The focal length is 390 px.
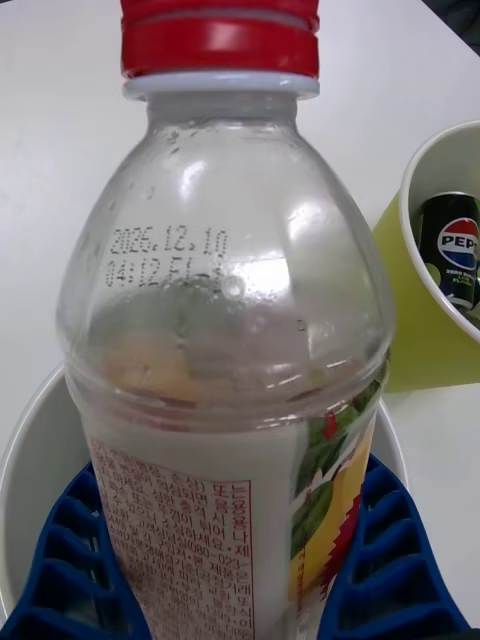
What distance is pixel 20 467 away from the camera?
7.34 inches

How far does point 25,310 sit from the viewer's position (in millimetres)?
415

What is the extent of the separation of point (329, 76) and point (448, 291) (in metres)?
0.42

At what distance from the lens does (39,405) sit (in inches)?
7.66

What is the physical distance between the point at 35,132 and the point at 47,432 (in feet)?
1.40

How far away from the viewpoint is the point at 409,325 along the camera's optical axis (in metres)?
0.30

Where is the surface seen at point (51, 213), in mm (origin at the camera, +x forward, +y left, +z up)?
(455, 218, 126)

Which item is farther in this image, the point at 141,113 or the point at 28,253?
the point at 141,113

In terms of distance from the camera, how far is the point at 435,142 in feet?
0.97

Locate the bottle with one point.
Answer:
(225, 330)

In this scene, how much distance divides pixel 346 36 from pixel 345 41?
11mm

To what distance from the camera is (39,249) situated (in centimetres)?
44.0

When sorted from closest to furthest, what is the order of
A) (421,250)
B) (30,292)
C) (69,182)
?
1. (421,250)
2. (30,292)
3. (69,182)

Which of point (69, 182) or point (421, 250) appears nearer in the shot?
point (421, 250)

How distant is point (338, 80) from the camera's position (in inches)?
22.89

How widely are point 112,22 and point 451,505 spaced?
0.76 metres

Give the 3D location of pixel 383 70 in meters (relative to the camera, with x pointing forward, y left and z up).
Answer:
(0.601, -0.224, 0.389)

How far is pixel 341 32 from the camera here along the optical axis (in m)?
0.62
